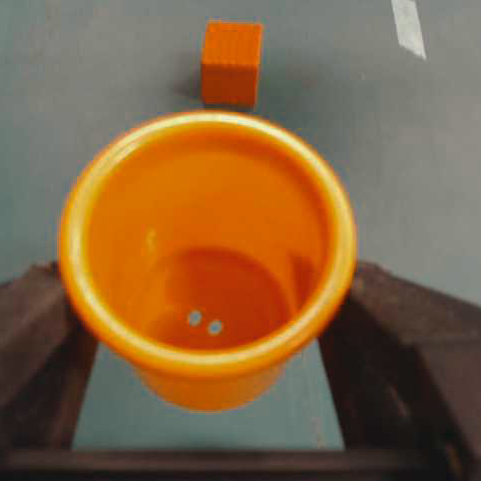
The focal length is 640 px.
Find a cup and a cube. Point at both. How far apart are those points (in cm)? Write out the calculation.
Cup: at (207, 251), depth ≈ 15.7 cm
Cube: at (230, 61), depth ≈ 26.3 cm
Difference in the image plane ≈ 7.7 cm
Depth difference = 26.3 - 15.7 = 10.6 cm
Straight-line distance = sqrt(difference in the image plane^2 + depth difference^2) = sqrt(7.7^2 + 10.6^2) = 13.1 cm
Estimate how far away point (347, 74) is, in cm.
29.3
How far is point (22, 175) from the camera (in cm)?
26.6
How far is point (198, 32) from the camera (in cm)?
31.2
